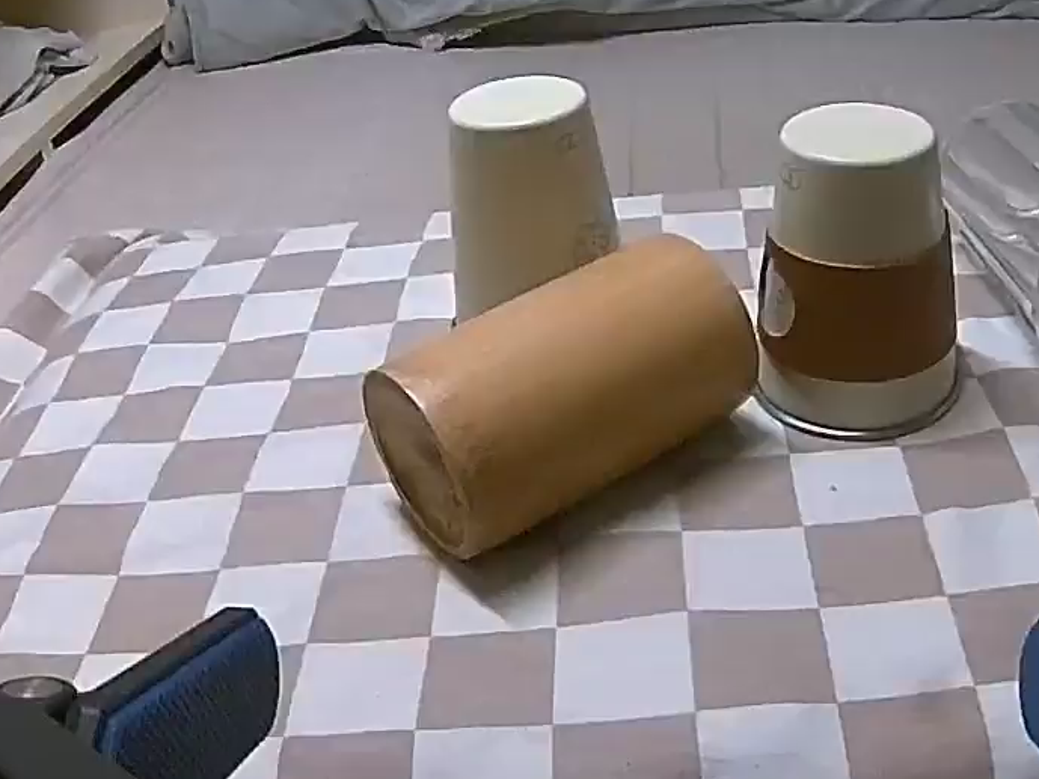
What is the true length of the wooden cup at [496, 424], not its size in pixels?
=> 13.1 cm
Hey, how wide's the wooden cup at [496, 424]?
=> 6.6 cm
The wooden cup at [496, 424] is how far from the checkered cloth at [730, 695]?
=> 10.6 cm
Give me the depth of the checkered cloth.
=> 30.6 cm
